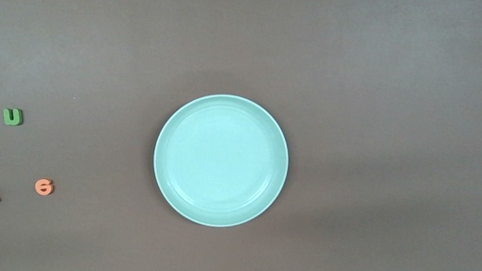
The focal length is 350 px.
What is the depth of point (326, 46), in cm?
50.2
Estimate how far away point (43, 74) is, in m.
0.516
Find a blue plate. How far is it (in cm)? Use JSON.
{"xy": [221, 159], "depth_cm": 53.8}
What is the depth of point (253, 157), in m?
0.537
